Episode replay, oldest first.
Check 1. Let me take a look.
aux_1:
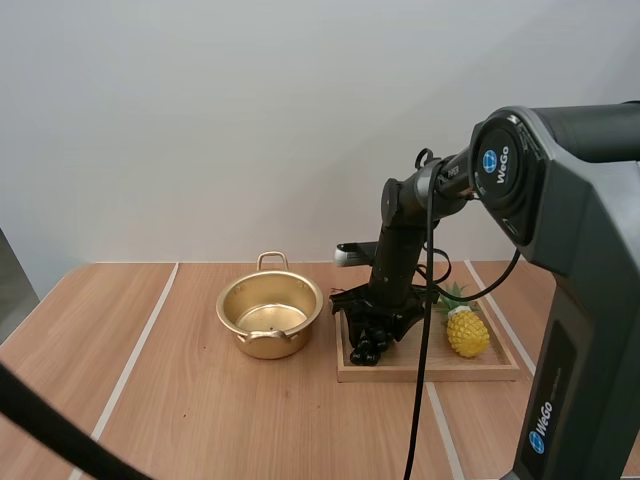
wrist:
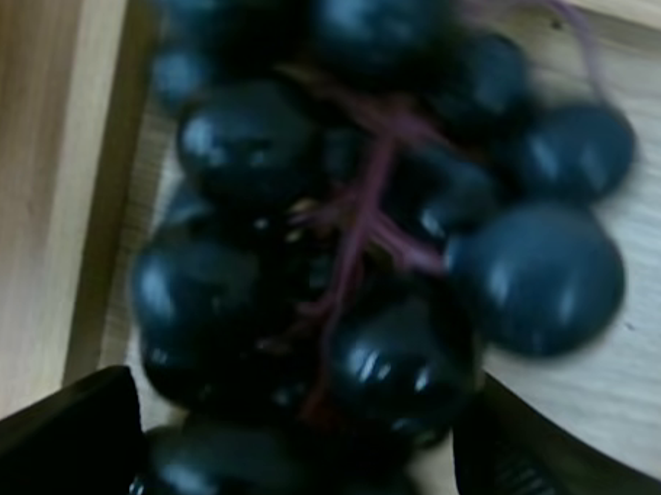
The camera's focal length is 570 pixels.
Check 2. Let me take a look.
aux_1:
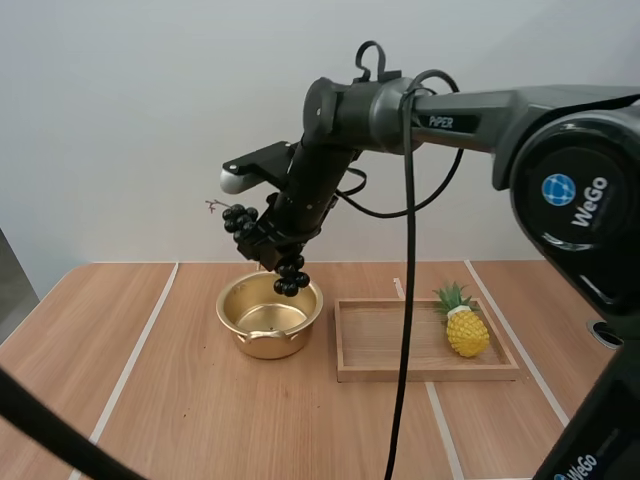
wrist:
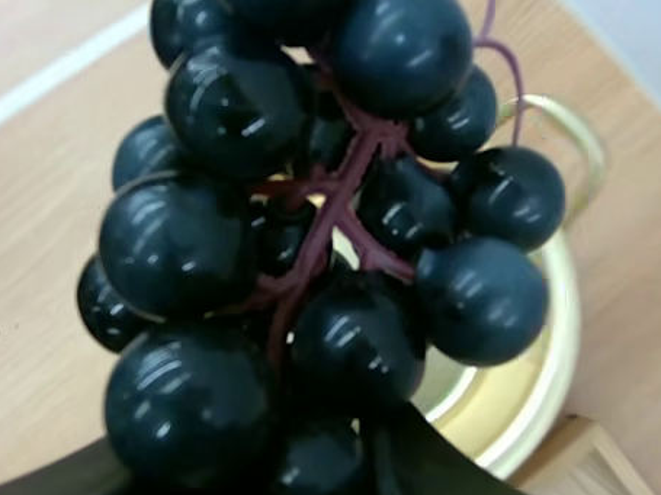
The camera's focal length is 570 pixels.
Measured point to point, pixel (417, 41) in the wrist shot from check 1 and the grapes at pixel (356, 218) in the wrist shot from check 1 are 3 cm apart.
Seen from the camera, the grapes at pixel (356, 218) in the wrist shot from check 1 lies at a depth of 9 cm.
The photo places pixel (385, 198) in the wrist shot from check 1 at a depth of 9 cm.
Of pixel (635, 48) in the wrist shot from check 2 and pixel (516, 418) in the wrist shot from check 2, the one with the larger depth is pixel (635, 48) in the wrist shot from check 2.
